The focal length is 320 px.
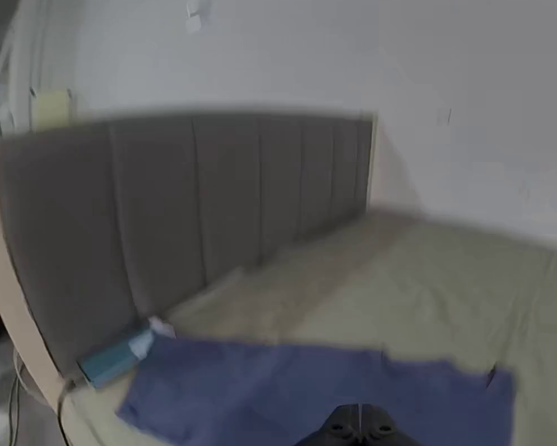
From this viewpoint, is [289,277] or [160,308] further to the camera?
[289,277]

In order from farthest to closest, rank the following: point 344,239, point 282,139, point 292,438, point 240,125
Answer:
point 344,239 → point 282,139 → point 240,125 → point 292,438

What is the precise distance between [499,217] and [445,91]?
506mm

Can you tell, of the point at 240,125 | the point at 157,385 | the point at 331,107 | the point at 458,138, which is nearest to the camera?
the point at 157,385

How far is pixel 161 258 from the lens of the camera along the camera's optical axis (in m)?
0.523

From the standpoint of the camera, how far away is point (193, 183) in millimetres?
552

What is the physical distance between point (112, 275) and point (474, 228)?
1030 millimetres

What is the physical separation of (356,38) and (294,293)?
1071mm

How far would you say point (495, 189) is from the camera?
94.2 centimetres

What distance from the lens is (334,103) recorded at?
1.270 m

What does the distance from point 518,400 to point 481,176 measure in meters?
0.898

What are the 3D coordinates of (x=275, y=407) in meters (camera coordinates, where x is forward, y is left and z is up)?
(0.325, 0.012, -0.208)

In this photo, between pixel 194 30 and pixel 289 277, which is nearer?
pixel 289 277

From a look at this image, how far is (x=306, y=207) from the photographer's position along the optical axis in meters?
0.860

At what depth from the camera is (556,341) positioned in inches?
14.69

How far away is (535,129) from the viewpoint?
807 mm

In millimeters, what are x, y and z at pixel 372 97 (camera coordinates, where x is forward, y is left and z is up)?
(1162, -343, 503)

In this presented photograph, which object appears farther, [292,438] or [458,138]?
[458,138]

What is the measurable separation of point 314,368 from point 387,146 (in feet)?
3.286

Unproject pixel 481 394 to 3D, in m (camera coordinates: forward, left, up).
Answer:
(0.306, -0.252, -0.219)

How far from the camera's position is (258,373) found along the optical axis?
14.91 inches

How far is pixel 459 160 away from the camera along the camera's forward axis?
1009mm

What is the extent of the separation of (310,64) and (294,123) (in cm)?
71.7
